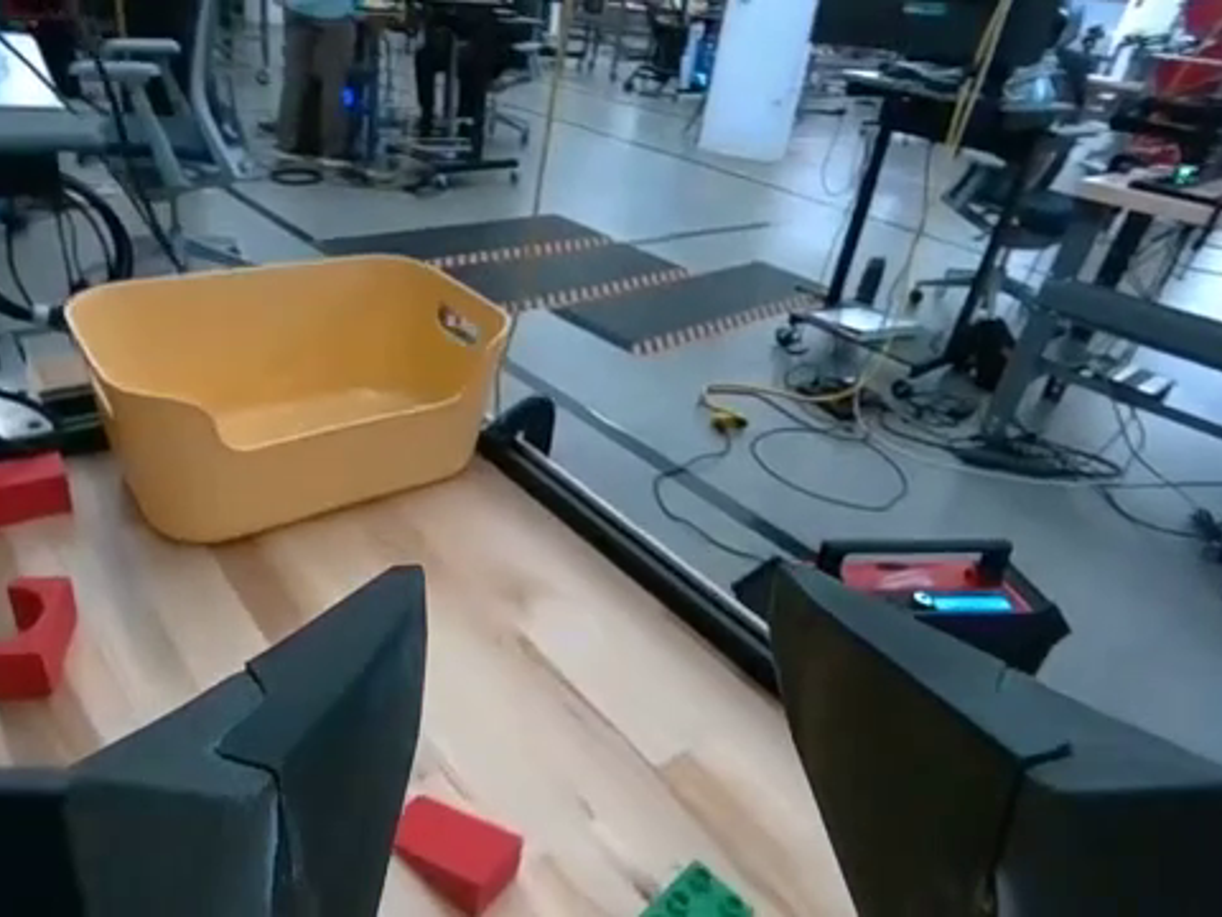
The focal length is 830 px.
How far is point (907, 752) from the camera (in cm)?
7.3
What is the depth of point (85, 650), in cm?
44.7
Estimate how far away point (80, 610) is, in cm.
47.3
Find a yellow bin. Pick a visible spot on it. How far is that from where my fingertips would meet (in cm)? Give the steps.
Where the fingertips would meet: pixel (599, 603), depth: about 10.9 cm
Yellow bin: pixel (294, 378), depth: about 67.6 cm
Forward = object depth - fingertip depth = 67.6 - 10.9 = 56.7 cm
Right of the fingertips: about -19.4 cm
Down from the fingertips: about -8.7 cm
Total distance = sqrt(forward^2 + right^2 + down^2) = sqrt(56.7^2 + (-19.4)^2 + (-8.7)^2) = 60.6 cm
